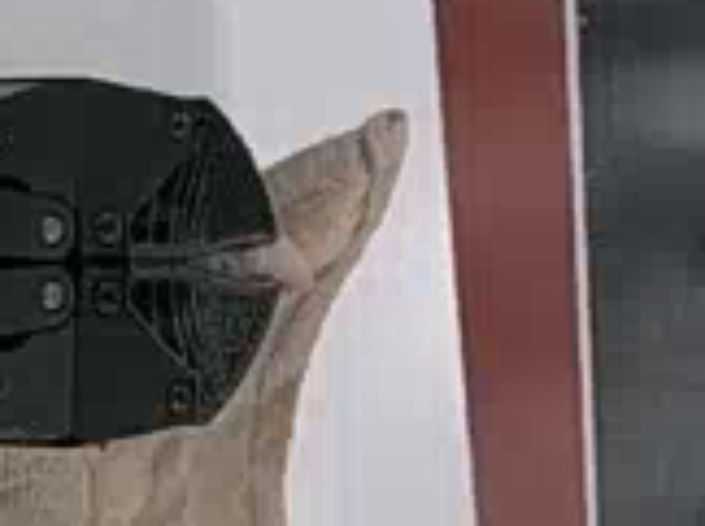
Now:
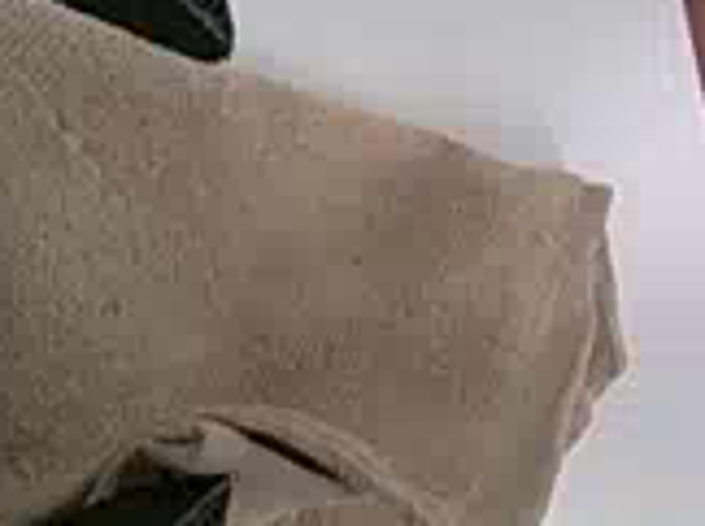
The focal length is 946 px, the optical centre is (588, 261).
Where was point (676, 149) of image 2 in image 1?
[429, 488]
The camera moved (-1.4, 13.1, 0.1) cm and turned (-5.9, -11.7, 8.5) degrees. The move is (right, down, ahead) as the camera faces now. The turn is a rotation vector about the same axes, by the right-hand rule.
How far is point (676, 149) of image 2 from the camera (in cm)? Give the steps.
In image 1: (429, 488)
Lens distortion: small
Corrected for the turn = (429, 488) rotated by (5.9, 11.7, -8.5) degrees = (651, 392)
Disparity in y = 392 - 149 = 243 px
Pixels from centre = 392 - 261 = 131 px
Depth = (focal length * move down - pixels from centre * move ahead) / disparity = (946 * 13.1 - 131 * 0.1) / 243 = (12392.6 - 13.1) / 243 = 12379.5 / 243 = 50.9 cm
